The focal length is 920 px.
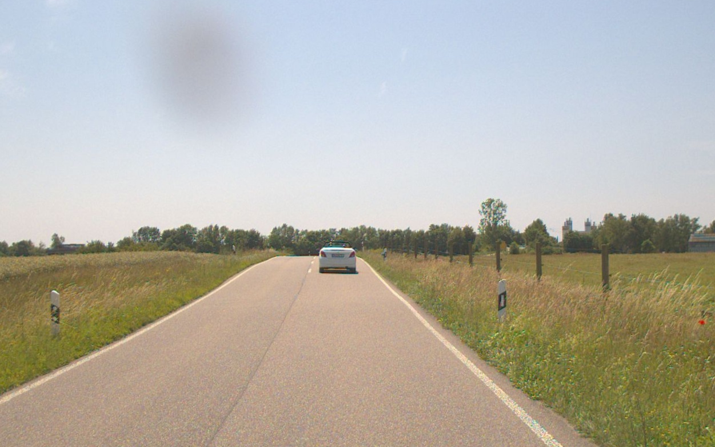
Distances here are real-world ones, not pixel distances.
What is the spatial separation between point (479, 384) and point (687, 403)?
9.48 ft

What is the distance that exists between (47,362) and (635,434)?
831 cm

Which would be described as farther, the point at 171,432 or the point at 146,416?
the point at 146,416

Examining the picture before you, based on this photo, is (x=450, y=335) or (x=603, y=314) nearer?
(x=603, y=314)

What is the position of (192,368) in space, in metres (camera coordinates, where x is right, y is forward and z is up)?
(-2.09, 11.62, -1.75)

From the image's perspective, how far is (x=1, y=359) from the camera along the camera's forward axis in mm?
12076

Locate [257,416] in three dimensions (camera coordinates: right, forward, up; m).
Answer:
(-0.89, 8.18, -1.64)

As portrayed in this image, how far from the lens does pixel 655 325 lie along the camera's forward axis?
12.1 meters

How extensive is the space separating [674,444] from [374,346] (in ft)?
25.4

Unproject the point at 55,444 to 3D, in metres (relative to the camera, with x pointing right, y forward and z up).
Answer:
(-2.44, 7.44, -1.70)

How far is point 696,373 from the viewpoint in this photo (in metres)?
8.87

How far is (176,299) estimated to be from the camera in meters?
23.9

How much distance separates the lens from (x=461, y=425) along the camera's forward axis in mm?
7824

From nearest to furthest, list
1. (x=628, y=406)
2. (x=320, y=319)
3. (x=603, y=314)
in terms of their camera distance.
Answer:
(x=628, y=406), (x=603, y=314), (x=320, y=319)

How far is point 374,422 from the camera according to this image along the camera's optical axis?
793 cm

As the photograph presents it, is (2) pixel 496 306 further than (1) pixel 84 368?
Yes

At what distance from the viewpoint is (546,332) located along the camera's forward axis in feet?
38.0

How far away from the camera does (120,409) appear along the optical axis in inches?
350

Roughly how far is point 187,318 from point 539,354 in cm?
1115

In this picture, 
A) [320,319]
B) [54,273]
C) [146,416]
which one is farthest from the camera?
[54,273]

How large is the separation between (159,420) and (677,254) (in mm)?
43785

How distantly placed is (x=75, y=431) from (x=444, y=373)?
4636 mm

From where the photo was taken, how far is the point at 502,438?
24.1 ft
